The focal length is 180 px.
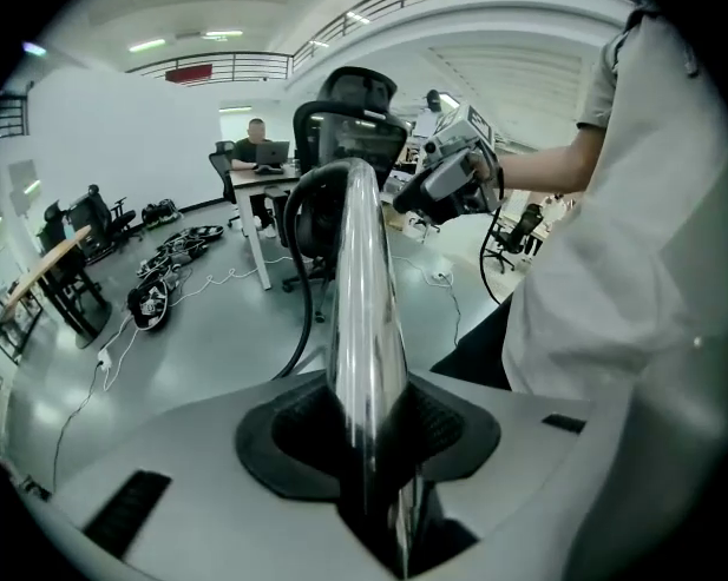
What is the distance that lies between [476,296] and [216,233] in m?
2.863

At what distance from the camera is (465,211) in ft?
0.836

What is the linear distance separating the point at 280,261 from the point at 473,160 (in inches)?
65.22

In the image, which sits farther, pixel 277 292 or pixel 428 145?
pixel 277 292

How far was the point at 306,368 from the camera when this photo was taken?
0.873m

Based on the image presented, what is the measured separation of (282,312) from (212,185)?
11.720ft

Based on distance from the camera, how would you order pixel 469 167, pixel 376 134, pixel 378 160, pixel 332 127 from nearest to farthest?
pixel 469 167
pixel 332 127
pixel 376 134
pixel 378 160

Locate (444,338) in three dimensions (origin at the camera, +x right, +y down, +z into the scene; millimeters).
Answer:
(530, 324, 1111)

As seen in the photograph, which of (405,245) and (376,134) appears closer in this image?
(376,134)

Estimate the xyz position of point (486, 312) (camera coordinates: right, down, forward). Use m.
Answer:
(1.039, 0.198, 1.343)

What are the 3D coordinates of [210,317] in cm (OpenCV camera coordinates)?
(-104.5, 19.6, 99.6)

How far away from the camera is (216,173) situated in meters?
2.464

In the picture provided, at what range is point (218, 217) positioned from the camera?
224.2cm

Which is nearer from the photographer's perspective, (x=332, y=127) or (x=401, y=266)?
(x=332, y=127)

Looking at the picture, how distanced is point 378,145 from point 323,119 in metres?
0.257

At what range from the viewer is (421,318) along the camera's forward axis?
122.6 cm

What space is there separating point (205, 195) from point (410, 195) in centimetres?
429.9

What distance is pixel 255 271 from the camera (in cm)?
139.2

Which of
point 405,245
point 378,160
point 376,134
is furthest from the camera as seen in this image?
point 405,245

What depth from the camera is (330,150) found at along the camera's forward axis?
536mm

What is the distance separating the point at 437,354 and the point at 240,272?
5.399ft

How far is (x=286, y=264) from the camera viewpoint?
59.47 inches

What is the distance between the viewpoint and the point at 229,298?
1.140 metres
